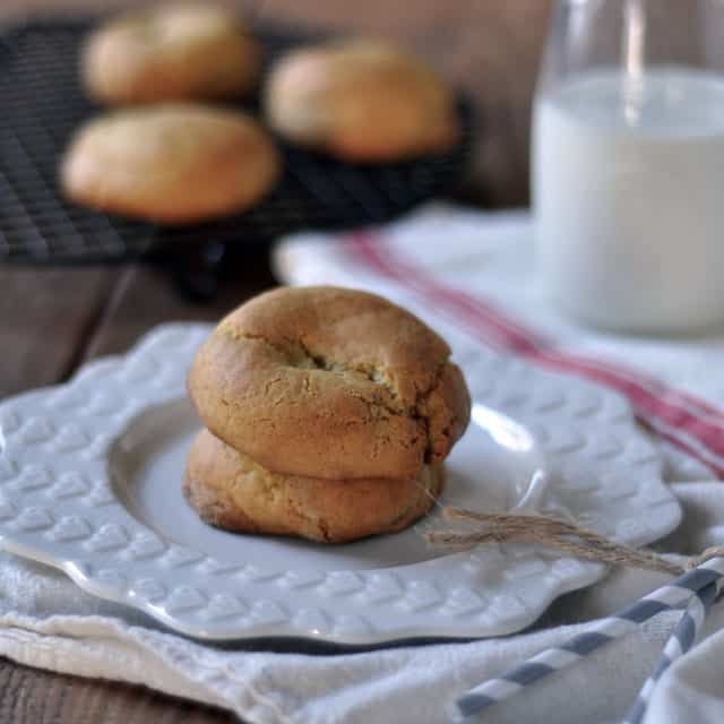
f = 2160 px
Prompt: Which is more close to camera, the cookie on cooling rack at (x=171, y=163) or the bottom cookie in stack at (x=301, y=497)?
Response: the bottom cookie in stack

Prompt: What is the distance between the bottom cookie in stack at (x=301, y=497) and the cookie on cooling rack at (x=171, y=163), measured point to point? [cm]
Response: 26.4 cm

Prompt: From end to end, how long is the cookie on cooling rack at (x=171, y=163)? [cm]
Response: 7.9 cm

